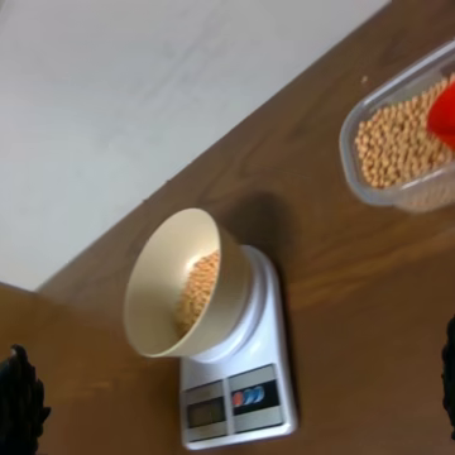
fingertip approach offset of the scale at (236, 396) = 23.9 cm
